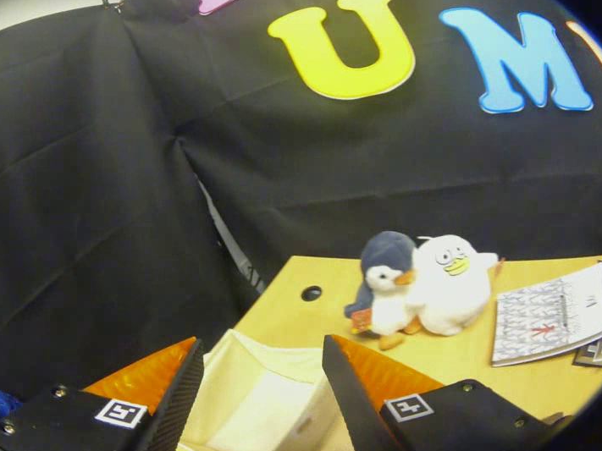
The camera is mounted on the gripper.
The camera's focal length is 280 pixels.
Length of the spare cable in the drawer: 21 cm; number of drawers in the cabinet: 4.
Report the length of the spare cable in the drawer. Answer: The spare cable in the drawer is 21 cm long.
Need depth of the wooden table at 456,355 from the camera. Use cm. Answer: 38.8cm
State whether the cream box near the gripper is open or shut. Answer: Open.
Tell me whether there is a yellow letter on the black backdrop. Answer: Yes, there is.
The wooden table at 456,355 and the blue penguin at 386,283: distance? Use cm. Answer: 22.0cm
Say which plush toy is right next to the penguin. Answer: A white bird plush with a yellow beak is right next to the penguin.
